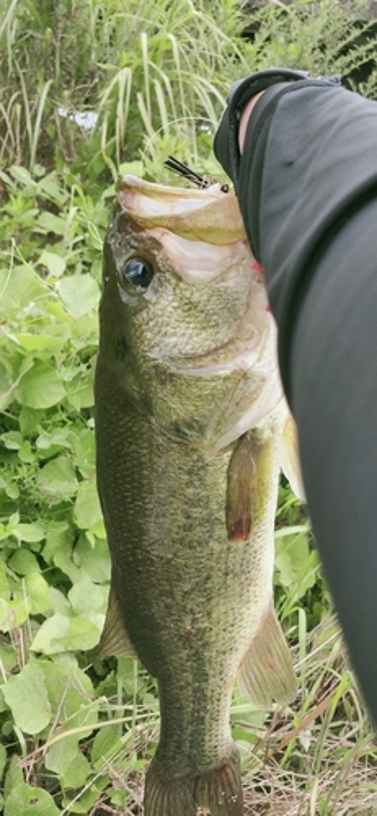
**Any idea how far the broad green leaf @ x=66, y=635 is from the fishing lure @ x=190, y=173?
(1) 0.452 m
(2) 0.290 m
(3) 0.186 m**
1

